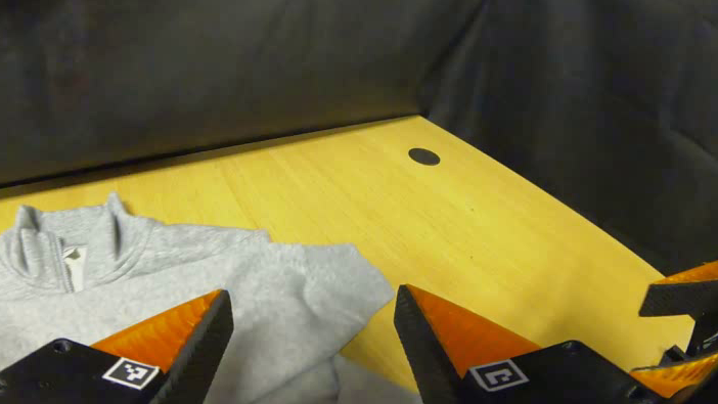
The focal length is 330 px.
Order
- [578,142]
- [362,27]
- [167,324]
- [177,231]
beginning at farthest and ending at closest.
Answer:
[578,142]
[362,27]
[177,231]
[167,324]

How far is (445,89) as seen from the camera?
1.978 feet

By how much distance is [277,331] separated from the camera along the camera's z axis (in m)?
0.22

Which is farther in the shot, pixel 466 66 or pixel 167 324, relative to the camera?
pixel 466 66

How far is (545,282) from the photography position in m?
0.31

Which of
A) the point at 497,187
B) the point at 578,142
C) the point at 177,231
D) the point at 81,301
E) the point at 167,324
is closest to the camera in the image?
the point at 167,324

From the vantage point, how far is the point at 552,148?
59.2cm

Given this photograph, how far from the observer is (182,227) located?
0.27 meters

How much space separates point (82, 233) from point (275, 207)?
0.701ft

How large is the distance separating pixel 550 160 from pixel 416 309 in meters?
0.63

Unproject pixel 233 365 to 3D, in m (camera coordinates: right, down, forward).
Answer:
(-0.082, 0.135, 0.193)

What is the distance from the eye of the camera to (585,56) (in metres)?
0.44

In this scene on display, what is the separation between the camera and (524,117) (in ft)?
1.99

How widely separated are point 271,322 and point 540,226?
0.36 m

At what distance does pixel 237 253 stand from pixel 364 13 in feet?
1.22

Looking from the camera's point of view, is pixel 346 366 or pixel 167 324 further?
pixel 346 366

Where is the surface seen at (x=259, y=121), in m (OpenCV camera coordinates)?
(-0.131, -0.120, 0.403)

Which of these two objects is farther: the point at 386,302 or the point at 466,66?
the point at 466,66

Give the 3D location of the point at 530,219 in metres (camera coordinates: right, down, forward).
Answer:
(0.236, 0.034, 0.408)

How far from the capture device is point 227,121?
37.3 centimetres

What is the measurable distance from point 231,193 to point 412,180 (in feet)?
0.76

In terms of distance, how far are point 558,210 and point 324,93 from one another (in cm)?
40.2

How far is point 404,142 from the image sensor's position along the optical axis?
51.0cm
